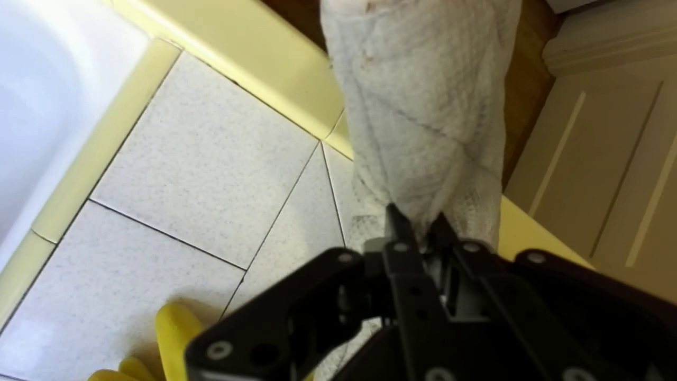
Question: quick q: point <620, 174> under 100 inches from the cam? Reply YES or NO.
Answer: YES

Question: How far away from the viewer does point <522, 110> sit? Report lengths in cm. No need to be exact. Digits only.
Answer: 135

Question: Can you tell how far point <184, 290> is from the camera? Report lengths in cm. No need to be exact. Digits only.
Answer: 26

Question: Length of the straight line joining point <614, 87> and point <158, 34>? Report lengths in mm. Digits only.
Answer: 1410

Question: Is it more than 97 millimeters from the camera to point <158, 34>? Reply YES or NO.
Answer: YES

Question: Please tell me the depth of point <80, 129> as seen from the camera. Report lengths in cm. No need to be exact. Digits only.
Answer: 23

